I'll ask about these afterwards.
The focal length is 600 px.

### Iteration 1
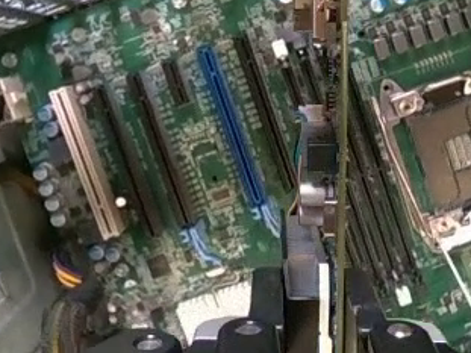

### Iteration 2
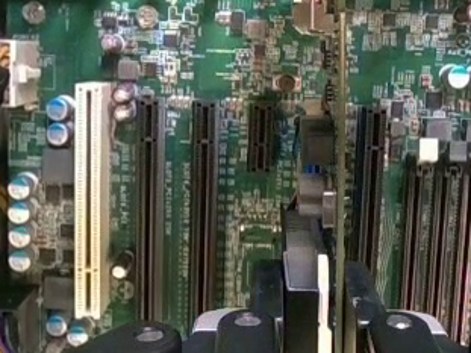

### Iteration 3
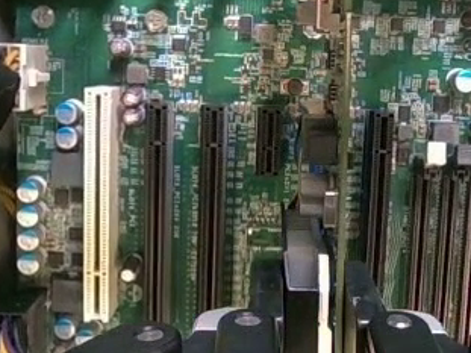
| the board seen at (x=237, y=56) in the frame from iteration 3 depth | 22cm |
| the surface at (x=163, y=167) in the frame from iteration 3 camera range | 22cm |
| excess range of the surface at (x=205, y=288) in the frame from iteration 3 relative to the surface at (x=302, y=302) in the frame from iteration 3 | 10cm |
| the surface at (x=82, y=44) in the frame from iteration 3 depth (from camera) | 22cm |
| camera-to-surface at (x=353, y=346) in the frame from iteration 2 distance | 12cm |
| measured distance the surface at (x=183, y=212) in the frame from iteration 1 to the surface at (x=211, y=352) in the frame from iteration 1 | 22cm |
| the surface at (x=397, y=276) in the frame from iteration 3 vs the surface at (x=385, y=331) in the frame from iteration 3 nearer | the surface at (x=385, y=331) in the frame from iteration 3 |
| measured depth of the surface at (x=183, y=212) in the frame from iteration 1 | 33cm |
